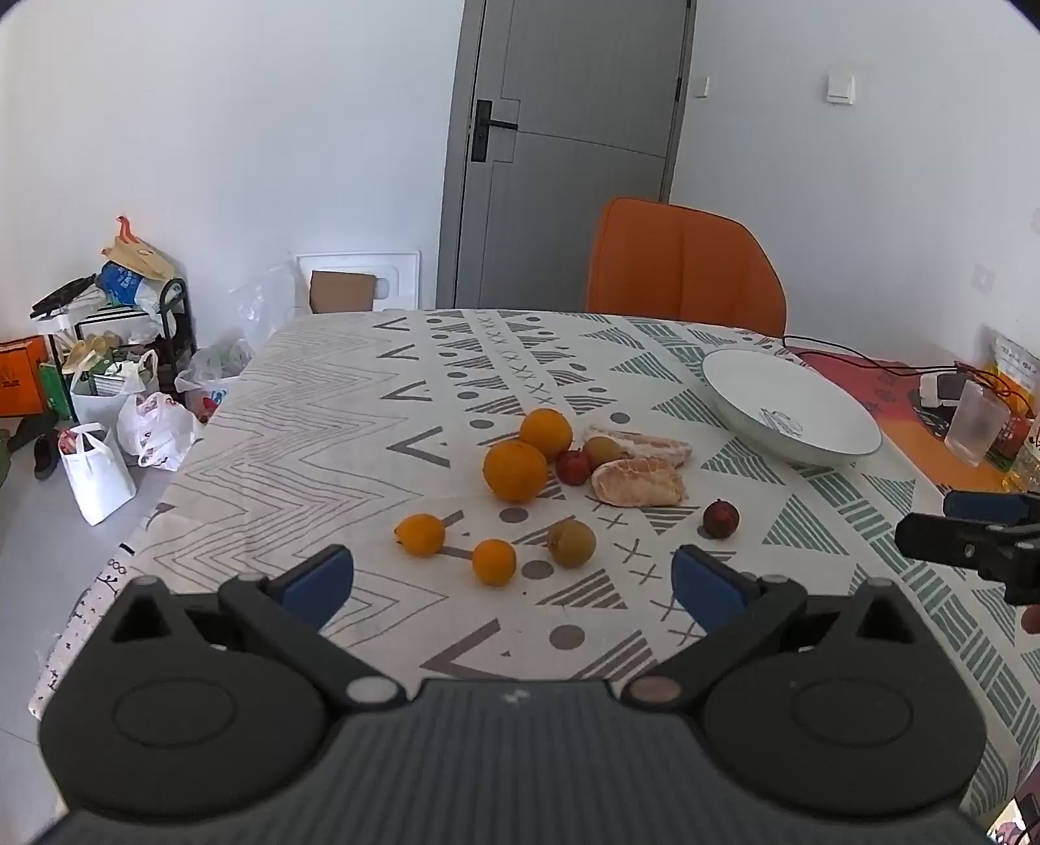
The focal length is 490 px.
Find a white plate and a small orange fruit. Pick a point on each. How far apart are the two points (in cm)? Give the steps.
White plate: pixel (771, 400), depth ≈ 47.3 cm
Small orange fruit: pixel (493, 556), depth ≈ 24.7 cm
Gap across the image ≈ 30.6 cm
Depth gap = 47.3 − 24.7 = 22.6 cm
Distance = √(gap across the image² + depth gap²) = √(30.6² + 22.6²) = 38.0 cm
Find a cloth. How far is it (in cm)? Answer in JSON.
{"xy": [355, 424], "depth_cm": 36.0}
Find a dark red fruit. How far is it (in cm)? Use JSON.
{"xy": [720, 515], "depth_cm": 29.6}
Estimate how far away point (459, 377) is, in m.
0.441
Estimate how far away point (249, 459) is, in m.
0.307
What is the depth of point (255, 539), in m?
0.251
